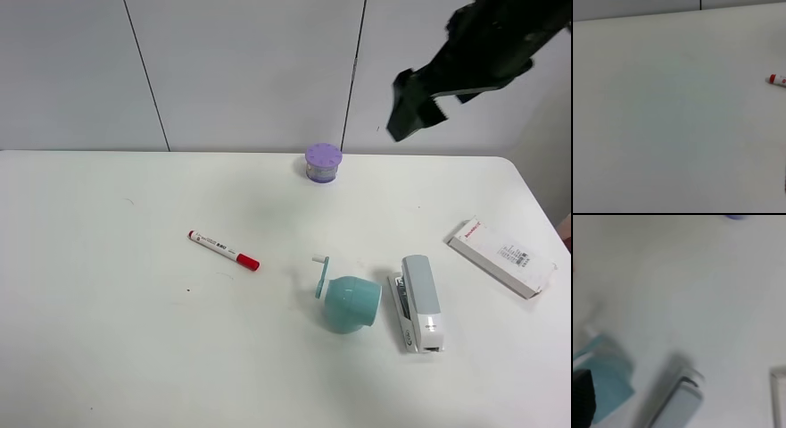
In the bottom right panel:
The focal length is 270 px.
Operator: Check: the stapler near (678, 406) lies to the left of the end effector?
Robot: yep
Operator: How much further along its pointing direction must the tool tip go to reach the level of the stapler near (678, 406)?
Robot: about 0.18 m
